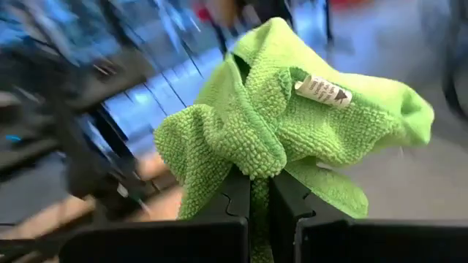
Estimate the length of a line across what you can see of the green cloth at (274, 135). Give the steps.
Actual size: about 10.7 cm
Opposite edges: (208, 80), (366, 213)
Apparent size = sqrt((366 - 208)^2 + (213 - 80)^2) = 207 px
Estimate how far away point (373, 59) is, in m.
2.308
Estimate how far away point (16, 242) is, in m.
0.468
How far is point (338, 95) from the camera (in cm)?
10.5
